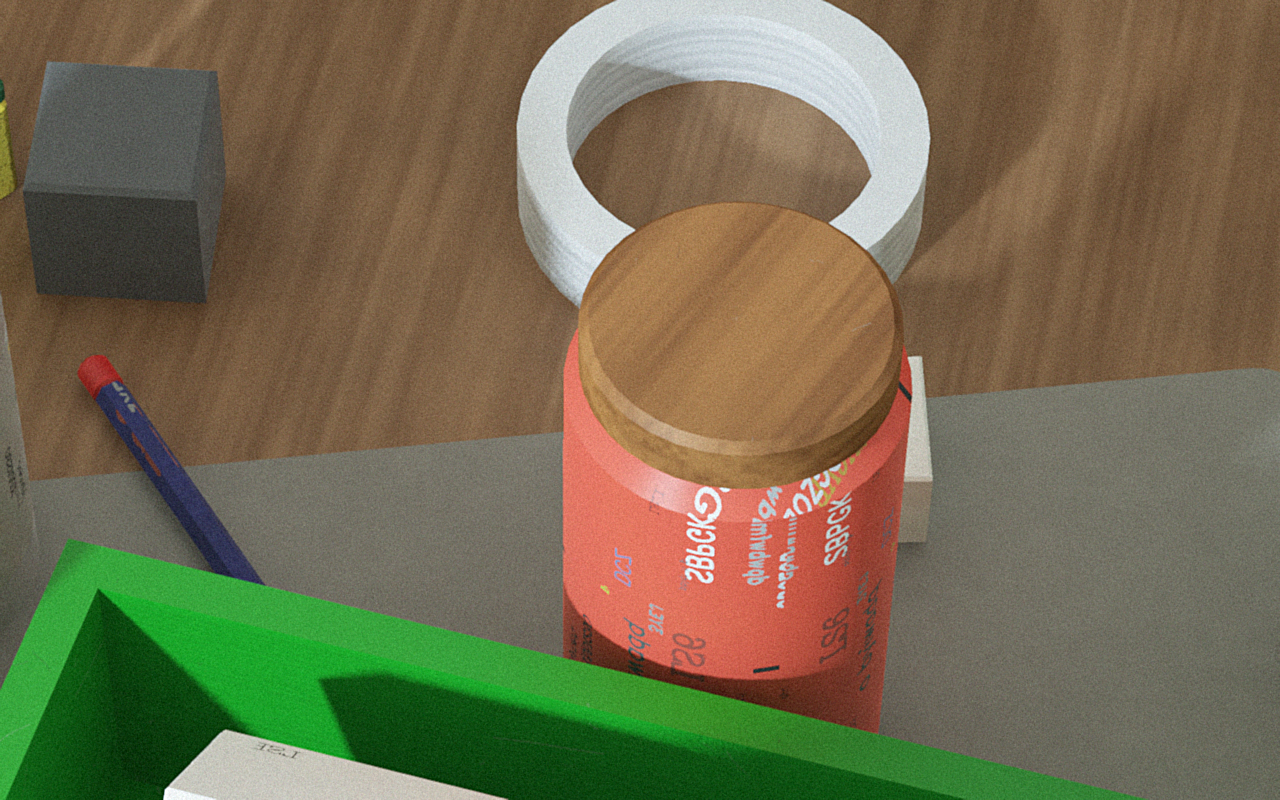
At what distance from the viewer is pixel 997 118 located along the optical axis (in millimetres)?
1138

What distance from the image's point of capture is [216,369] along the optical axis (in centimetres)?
108.6

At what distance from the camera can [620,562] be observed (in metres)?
0.93

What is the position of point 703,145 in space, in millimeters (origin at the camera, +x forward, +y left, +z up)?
(1132, -16, 63)

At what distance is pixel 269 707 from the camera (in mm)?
972

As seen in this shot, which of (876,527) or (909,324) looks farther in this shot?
(909,324)

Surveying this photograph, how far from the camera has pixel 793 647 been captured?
3.090ft

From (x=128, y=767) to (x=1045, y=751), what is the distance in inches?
8.01

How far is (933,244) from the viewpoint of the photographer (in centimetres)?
111.3

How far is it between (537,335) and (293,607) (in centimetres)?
16.1

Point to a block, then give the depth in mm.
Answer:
(125,182), 1068 mm

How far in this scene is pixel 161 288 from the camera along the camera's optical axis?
1.09 metres

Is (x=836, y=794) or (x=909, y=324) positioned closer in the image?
(x=836, y=794)

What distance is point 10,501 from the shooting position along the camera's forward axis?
3.322 ft

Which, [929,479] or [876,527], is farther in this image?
[929,479]

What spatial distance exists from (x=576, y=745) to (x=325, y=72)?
0.841 feet

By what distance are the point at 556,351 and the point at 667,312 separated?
0.18 metres

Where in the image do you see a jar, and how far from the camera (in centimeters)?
(737, 461), 89.3 centimeters

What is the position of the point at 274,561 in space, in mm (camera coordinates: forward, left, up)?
(1051, 84, -37)
